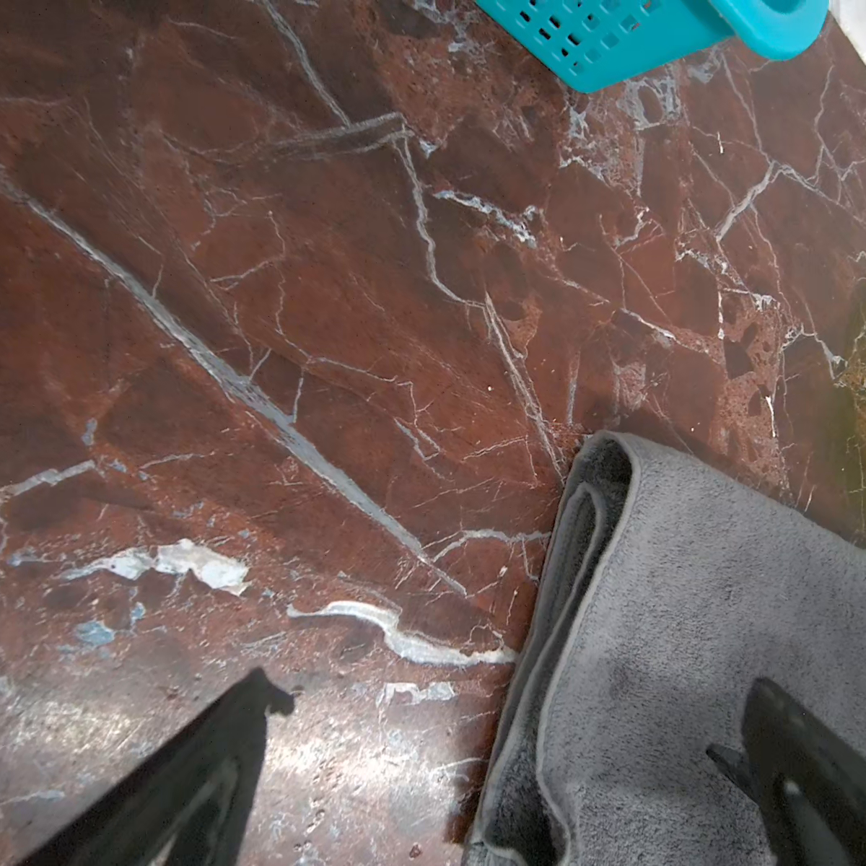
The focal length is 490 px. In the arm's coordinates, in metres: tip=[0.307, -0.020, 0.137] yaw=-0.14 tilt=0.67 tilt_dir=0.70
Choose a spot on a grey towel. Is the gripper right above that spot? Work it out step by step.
Grey towel: pixel (701, 593)
Where the gripper would land: (356, 564)
Error right in the picture ≈ 0.177 m
Error up in the picture ≈ -0.030 m
Picture right, in the arm's axes = (cos(yaw), sin(yaw)) = (cos(-0.14), sin(-0.14)) = (0.990, -0.140)
Picture up, in the arm's axes = (-sin(yaw), cos(yaw)) = (0.140, 0.990)
Move = error right × picture right + error up × picture up = 0.177 × (0.990, -0.140) + (-0.030) × (0.140, 0.990) = (0.171, -0.054) m
Goal = tip + move = (0.307, -0.020) + (0.171, -0.054) = (0.478, -0.074) m
Distance to move = √(0.171² + (-0.054)²) = 0.179 m
Lined up (within 0.02 m)? 0.179 ≥ 0.02, so no
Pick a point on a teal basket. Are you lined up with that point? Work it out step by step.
Teal basket: pixel (600, 40)
Where the gripper would land: (356, 564)
Error right in the picture ≈ 0.093 m
Error up in the picture ≈ 0.211 m
Picture right, in the arm's axes = (cos(yaw), sin(yaw)) = (cos(-0.14), sin(-0.14)) = (0.990, -0.140)
Picture up, in the arm's axes = (-sin(yaw), cos(yaw)) = (0.140, 0.990)
Move = error right × picture right + error up × picture up = 0.093 × (0.990, -0.140) + 0.211 × (0.140, 0.990) = (0.122, 0.196) m
Goal = tip + move = (0.307, -0.020) + (0.122, 0.196) = (0.429, 0.176) m
Distance to move = √(0.122² + 0.196²) = 0.231 m
Lined up (within 0.02 m)? 0.231 ≥ 0.02, so no
